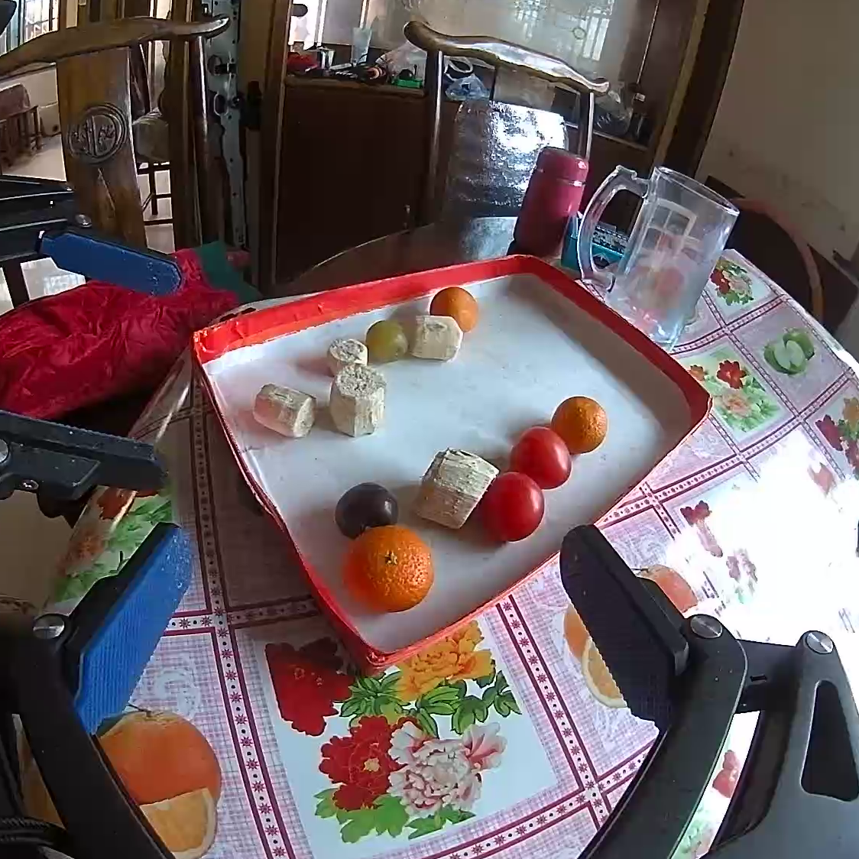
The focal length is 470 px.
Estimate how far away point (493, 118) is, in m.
0.658
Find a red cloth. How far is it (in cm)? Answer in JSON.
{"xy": [87, 334], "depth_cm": 54.2}
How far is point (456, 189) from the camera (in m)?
0.747
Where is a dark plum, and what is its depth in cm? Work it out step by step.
Location: (366, 508)
Endpoints: (335, 519), (394, 497)
Apparent size = sqrt((394 - 335)**2 + (519 - 497)**2) = 63 px
Physical size ~ 2.8 cm
Depth = focal length * physical size / apparent size = 470 * 2.8 / 63 = 20.9 cm
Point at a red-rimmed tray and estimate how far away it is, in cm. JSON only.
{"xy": [685, 396], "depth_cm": 29.4}
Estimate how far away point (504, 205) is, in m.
0.753
